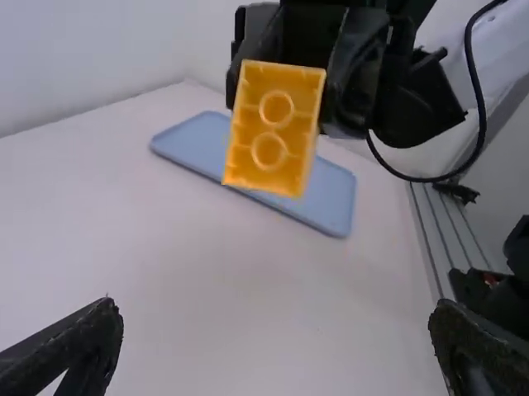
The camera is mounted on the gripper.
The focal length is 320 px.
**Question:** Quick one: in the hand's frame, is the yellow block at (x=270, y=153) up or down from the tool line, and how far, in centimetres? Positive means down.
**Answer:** -4

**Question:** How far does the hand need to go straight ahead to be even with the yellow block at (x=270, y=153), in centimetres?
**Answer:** 4

